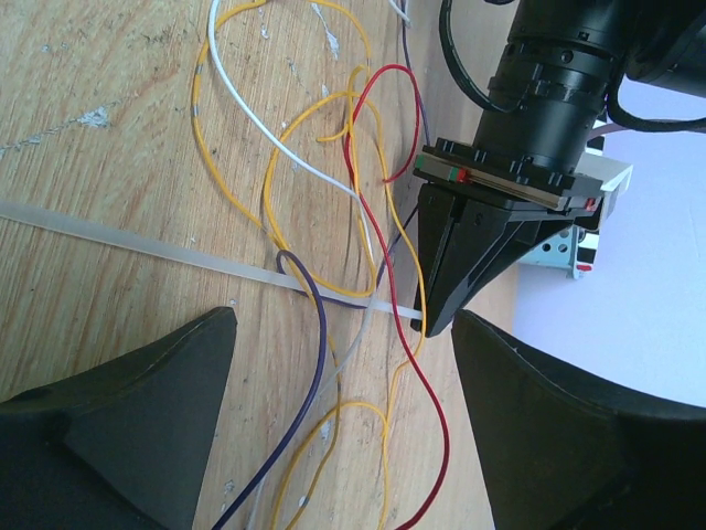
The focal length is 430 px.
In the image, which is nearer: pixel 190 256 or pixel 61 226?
pixel 61 226

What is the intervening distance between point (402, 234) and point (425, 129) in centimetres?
7.7

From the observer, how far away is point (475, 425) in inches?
4.91

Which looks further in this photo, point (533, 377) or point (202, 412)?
point (202, 412)

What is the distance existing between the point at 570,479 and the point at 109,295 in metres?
0.119

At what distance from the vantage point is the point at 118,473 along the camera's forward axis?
7.6 centimetres

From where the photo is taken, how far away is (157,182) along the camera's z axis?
0.429ft

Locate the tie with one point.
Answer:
[134,240]

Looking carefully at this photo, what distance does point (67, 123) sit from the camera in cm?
10.9

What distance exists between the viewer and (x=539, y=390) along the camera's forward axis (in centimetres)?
8.4

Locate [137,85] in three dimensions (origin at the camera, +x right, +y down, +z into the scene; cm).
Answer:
(-6.3, -5.2, 12.3)

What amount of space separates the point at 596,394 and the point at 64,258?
0.125 metres

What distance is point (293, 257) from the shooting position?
181mm

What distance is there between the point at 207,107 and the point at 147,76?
2.2 centimetres

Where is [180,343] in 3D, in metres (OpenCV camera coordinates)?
(-0.042, 0.018, 0.105)

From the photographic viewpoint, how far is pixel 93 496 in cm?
7.0

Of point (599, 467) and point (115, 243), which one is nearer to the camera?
point (599, 467)

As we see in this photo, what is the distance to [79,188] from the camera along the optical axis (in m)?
0.112
